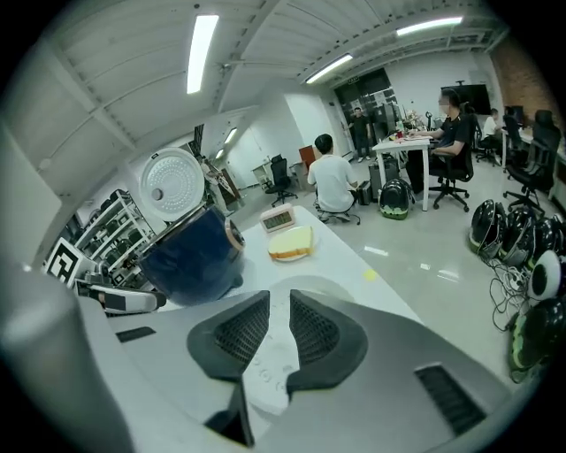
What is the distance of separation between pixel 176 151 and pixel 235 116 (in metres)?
4.530

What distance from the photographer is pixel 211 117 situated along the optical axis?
2454mm

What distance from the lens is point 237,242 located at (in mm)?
340

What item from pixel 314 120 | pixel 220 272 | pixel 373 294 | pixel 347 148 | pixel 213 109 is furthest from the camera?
pixel 347 148

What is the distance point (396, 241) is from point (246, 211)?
3.449 meters

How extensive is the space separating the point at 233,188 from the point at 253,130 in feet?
7.294

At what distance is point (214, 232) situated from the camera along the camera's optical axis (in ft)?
0.952

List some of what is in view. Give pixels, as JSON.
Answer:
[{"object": "tray", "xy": [267, 372]}]

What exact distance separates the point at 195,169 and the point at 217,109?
11.117 feet

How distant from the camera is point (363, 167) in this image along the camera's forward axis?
9.917 feet

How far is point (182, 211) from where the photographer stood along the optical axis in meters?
0.428

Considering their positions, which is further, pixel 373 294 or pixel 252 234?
pixel 252 234

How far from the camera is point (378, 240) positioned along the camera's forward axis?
1.104 m

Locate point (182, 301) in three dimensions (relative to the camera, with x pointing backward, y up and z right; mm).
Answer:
(-254, -188, -238)

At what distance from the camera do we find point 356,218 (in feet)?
4.991

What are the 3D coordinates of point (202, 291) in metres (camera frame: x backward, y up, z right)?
(-0.262, -0.156, -0.181)

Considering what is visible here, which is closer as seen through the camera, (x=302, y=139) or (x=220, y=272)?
(x=220, y=272)

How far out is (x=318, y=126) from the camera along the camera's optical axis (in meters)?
2.965
